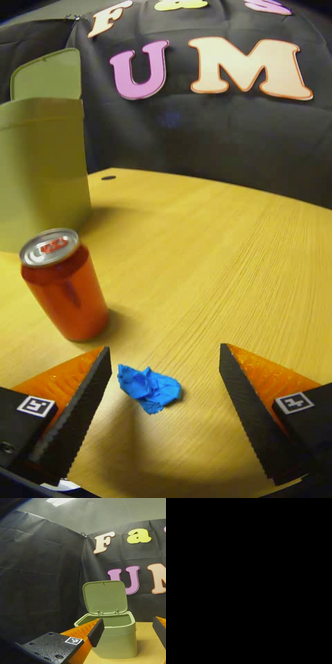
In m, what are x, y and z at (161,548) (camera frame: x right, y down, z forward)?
(0.576, -0.306, 0.561)

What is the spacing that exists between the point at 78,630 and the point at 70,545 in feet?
3.555

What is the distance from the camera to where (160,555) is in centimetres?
56.4

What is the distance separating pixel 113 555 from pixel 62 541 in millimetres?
567

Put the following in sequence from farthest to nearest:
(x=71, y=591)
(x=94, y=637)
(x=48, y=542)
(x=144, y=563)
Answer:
(x=71, y=591) > (x=48, y=542) > (x=144, y=563) > (x=94, y=637)

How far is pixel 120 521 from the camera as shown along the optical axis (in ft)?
5.518

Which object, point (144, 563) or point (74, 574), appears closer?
point (144, 563)

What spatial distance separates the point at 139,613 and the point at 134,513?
2026 millimetres

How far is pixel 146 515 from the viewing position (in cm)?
131.5

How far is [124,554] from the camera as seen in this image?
787mm

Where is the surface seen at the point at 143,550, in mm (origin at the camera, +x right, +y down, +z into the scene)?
(470, -293, 667)

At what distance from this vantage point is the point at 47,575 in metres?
0.866

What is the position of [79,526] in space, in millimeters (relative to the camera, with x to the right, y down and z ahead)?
(-228, -1428, 2099)

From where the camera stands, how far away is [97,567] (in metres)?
0.996

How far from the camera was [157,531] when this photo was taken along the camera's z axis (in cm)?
59.4

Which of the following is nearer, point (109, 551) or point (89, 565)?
point (109, 551)

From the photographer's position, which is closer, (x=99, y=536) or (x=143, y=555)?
(x=143, y=555)

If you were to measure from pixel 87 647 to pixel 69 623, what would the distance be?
0.958 m

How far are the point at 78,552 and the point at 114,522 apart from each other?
1374 mm

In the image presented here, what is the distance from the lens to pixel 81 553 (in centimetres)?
117.7

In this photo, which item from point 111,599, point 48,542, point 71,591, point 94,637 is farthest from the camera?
point 71,591

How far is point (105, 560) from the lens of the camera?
92.7 cm

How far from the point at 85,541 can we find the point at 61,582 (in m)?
0.645
